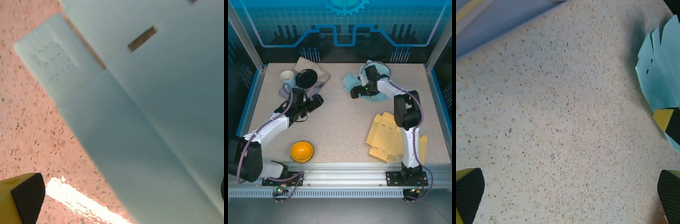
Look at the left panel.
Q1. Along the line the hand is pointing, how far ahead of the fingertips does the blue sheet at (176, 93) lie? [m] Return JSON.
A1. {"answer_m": 0.037}

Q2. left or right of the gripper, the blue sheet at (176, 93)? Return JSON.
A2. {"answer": "right"}

